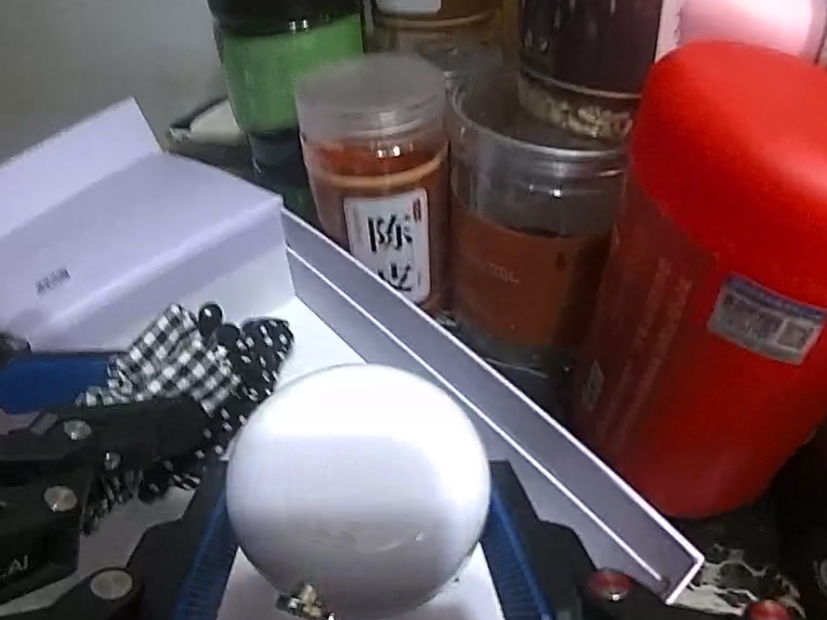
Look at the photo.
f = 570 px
Between the white ball at column 360, row 476 and the red canister at column 782, row 220, which has the smaller pixel column number, counting from the image's left edge: the white ball at column 360, row 476 or the red canister at column 782, row 220?
the white ball
On a mirror-reversed display of this view, which side of the white ball at column 360, row 476 would the red canister at column 782, row 220 show up on, right or left?
left
